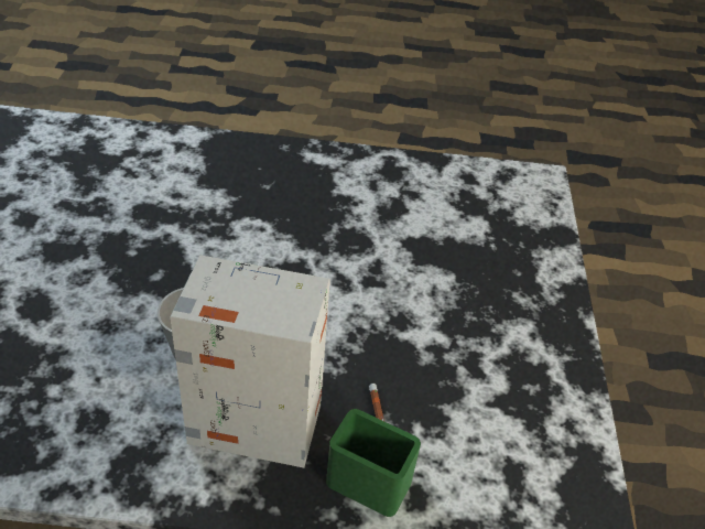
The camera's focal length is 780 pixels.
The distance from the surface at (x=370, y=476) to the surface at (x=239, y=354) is 8.5 inches.
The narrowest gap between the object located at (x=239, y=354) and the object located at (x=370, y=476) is 1.3 inches.
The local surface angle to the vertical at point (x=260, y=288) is 90 deg.
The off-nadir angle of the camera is 46 deg.
